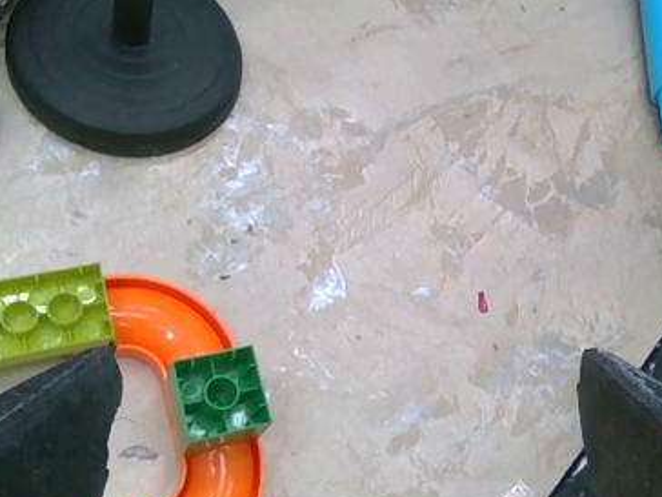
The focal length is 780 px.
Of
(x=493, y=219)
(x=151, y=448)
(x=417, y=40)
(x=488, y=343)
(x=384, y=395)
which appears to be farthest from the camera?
(x=417, y=40)

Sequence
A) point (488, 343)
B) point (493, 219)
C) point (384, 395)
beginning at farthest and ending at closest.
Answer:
point (493, 219), point (488, 343), point (384, 395)

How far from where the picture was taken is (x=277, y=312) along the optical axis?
358 mm

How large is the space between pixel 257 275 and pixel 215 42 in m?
0.121

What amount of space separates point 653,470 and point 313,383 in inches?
9.87

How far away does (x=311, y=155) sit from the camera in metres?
0.399

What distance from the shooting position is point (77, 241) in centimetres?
34.7

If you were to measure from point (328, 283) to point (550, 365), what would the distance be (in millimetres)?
119

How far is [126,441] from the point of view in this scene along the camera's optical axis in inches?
12.48

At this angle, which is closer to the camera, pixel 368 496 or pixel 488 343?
pixel 368 496

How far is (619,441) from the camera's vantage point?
0.391ft

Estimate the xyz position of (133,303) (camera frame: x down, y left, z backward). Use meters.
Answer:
(0.023, 0.081, -0.332)

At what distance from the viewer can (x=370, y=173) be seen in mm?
404

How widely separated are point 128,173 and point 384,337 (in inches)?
5.53

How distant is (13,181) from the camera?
351 millimetres

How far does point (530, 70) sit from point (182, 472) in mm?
310

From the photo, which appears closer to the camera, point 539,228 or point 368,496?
point 368,496

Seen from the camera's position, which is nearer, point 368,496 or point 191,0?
point 368,496

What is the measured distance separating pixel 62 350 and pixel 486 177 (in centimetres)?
23.5

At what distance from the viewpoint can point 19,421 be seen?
0.358ft

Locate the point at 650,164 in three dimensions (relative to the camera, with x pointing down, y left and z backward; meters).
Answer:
(-0.051, -0.196, -0.464)

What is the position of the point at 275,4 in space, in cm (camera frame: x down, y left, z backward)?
(-13.5, 3.0, -43.4)

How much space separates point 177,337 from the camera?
330mm
